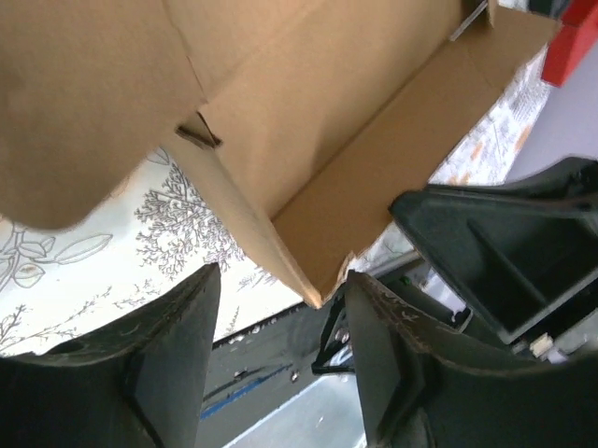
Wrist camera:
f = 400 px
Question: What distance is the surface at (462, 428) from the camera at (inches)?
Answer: about 2.3in

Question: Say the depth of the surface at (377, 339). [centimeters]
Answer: about 10.5cm

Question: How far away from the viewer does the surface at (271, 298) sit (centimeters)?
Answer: about 25.8cm

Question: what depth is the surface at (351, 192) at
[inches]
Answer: about 7.9in

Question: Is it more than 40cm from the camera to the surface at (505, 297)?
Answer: nope

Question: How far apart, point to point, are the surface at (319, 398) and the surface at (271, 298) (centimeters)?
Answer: about 23.2cm

